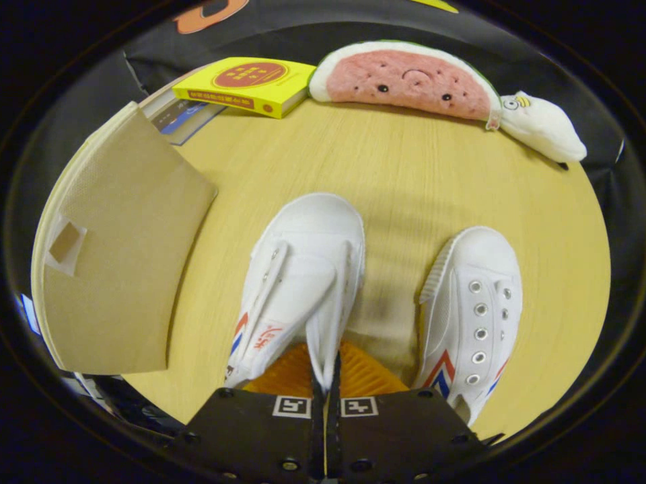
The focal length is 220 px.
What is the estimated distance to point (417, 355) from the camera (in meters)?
0.137

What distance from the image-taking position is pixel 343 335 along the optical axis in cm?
15.4

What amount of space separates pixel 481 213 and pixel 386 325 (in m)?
0.163

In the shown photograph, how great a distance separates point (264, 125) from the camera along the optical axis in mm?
281

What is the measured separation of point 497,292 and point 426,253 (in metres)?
0.076

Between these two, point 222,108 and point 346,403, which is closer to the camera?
point 346,403

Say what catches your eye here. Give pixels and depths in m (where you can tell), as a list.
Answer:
- wooden table (386,161): 0.222 m
- white canvas shoe (301,276)
- watermelon plush (403,81)
- yellow book (248,84)
- brown cardboard storage box (116,261)
- small white plush (544,125)

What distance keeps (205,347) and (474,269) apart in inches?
9.51

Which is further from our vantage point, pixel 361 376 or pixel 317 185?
pixel 317 185

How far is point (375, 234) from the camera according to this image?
187mm

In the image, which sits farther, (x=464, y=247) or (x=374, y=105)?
(x=374, y=105)

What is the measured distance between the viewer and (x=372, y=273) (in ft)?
0.567

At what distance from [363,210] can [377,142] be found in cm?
11.9

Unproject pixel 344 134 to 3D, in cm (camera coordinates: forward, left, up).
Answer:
(25.0, -2.7, 16.1)

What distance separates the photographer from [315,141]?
0.821 ft

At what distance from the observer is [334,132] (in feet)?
0.834

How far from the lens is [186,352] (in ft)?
0.523

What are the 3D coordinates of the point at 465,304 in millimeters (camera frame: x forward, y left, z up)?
(110, -90, -45)
